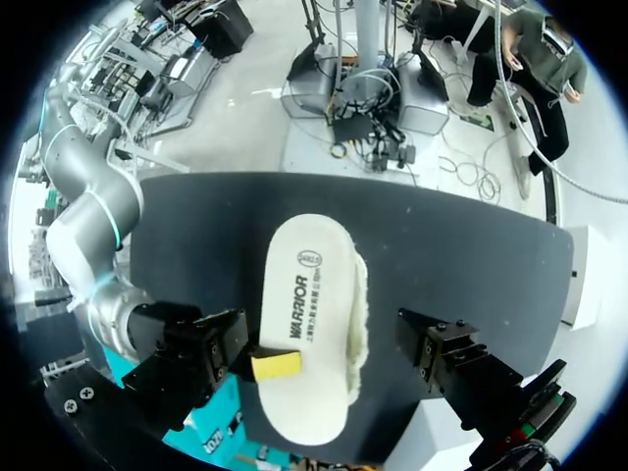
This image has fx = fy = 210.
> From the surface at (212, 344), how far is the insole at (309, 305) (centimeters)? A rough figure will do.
9
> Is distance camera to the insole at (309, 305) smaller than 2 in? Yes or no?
No.
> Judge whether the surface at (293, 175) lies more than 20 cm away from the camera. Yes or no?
Yes.
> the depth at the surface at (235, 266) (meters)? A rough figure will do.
0.34
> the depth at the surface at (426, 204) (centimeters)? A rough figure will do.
29
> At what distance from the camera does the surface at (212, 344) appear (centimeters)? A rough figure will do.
7
